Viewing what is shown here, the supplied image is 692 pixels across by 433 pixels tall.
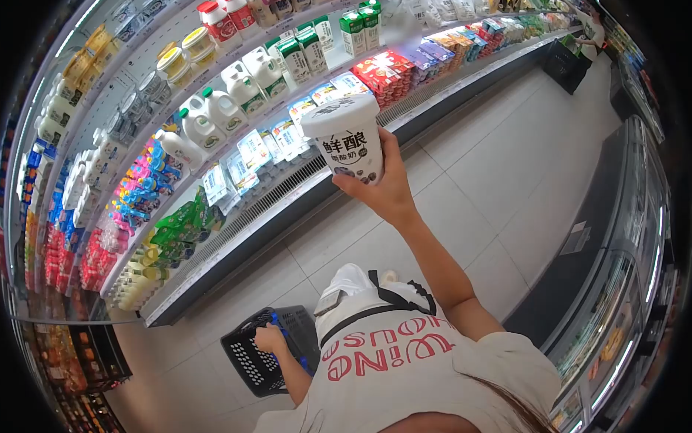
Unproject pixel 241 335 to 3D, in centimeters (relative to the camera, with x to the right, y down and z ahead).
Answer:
(-58.6, 67.0, 106.2)

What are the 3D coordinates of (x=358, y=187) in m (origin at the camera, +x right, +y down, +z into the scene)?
(0.015, -0.036, 0.278)

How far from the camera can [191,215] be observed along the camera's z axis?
0.965 meters

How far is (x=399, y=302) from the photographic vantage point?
429 mm

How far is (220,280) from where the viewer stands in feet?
4.288

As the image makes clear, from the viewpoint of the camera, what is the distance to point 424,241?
1.054ft

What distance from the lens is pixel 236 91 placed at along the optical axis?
67.0 centimetres

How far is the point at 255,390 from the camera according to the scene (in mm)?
861

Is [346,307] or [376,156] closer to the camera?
[376,156]

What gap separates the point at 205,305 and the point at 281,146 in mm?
1332

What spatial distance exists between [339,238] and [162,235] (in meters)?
1.117

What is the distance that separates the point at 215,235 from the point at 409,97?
1.356 metres

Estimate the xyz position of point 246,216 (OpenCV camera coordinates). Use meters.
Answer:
(-0.526, 0.002, 1.125)

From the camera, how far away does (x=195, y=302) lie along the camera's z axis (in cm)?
138.6

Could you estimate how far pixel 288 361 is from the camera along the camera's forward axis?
1.611 ft

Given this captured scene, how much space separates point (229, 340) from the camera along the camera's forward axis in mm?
967

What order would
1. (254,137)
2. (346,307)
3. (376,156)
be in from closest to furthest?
1. (376,156)
2. (346,307)
3. (254,137)

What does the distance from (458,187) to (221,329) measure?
2.134 meters

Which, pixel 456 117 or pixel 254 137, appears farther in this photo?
pixel 456 117

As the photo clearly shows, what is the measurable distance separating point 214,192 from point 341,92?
78.8cm

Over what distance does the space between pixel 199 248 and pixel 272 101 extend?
910 mm

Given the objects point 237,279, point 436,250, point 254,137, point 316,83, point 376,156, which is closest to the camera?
point 376,156
